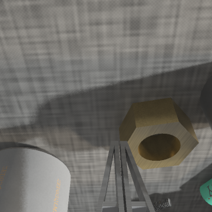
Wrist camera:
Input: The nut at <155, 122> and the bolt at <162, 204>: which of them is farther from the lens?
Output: Probably the bolt.
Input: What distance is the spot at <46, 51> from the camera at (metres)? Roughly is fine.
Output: 0.10 m, roughly.
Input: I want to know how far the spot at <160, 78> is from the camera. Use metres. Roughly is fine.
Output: Maybe 0.11 m.
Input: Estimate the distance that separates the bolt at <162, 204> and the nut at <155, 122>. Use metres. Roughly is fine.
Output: Best guess: 0.09 m.
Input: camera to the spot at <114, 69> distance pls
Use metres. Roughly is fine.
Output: Around 0.11 m.
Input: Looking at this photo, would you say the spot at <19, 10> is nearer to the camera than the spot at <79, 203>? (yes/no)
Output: yes
